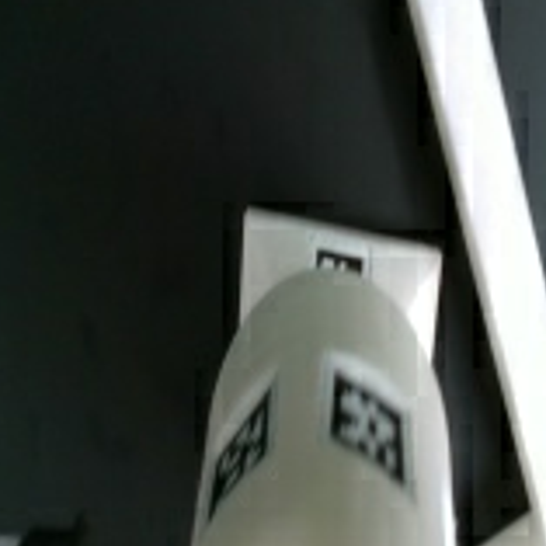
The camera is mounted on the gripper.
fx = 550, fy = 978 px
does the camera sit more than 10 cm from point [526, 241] Yes.
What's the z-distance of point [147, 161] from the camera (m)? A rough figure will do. Approx. 0.25 m.
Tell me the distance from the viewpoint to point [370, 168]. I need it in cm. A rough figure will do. Approx. 24 cm.
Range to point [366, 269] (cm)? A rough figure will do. Approx. 23 cm.
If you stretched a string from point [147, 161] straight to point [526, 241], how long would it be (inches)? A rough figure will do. Approx. 6 in.
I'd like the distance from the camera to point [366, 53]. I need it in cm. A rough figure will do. Approx. 23 cm.
